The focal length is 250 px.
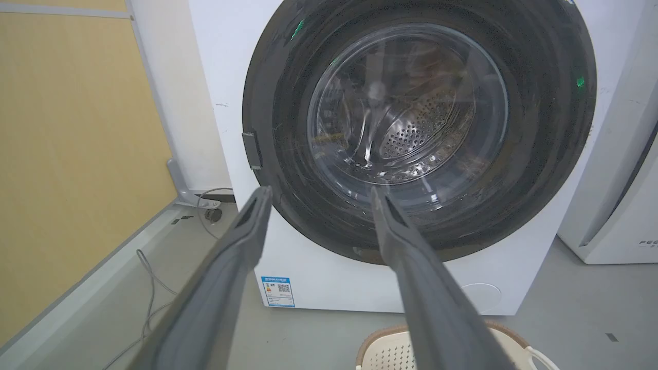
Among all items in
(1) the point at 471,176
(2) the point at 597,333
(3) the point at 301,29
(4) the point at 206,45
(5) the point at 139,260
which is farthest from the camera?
(5) the point at 139,260

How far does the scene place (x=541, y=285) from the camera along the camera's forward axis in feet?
2.167

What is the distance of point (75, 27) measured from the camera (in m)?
0.639

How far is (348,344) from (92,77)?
39.57 inches

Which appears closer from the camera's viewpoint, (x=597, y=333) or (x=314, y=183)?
(x=314, y=183)

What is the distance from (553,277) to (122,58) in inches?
58.16

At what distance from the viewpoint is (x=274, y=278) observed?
0.578 metres

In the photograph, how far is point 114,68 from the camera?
0.769 m

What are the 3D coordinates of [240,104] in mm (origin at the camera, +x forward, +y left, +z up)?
(396, 136, 117)

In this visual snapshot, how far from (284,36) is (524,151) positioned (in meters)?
0.370

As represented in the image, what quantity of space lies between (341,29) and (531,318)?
76.6cm

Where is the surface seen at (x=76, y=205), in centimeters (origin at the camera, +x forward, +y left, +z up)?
(68.6, 71.2, -7.6)

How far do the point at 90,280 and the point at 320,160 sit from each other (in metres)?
0.844

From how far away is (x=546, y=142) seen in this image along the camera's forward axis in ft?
1.109

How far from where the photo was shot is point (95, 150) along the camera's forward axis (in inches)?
28.75

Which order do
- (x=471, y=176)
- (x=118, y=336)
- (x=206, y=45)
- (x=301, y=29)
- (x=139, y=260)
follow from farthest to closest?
(x=139, y=260) → (x=118, y=336) → (x=471, y=176) → (x=206, y=45) → (x=301, y=29)

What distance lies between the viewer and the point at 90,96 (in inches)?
27.64

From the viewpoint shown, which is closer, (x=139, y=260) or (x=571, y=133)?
(x=571, y=133)

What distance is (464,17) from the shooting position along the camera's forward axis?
0.960ft

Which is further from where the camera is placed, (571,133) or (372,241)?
(372,241)

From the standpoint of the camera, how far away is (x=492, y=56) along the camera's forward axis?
1.054ft

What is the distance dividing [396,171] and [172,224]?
0.993 metres

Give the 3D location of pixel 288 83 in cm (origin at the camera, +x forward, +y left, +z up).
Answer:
(35.7, 5.4, 13.6)
